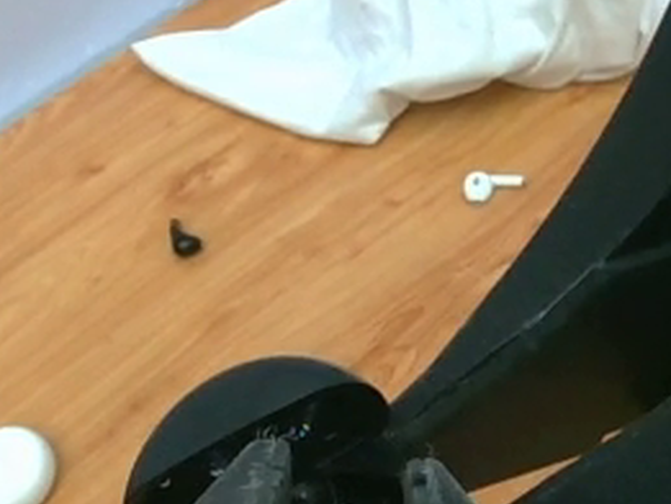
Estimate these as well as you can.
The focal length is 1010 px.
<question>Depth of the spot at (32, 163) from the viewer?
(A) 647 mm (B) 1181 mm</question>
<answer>A</answer>
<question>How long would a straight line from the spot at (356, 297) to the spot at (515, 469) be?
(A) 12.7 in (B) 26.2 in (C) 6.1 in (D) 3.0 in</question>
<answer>A</answer>
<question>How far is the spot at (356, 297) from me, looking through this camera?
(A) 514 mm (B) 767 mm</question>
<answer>A</answer>
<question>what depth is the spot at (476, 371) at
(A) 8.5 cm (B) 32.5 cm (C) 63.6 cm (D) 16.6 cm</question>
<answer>D</answer>
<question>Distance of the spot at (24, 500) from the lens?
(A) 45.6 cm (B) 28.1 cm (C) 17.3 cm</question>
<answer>A</answer>
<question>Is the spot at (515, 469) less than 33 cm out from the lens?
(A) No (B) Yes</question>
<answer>B</answer>
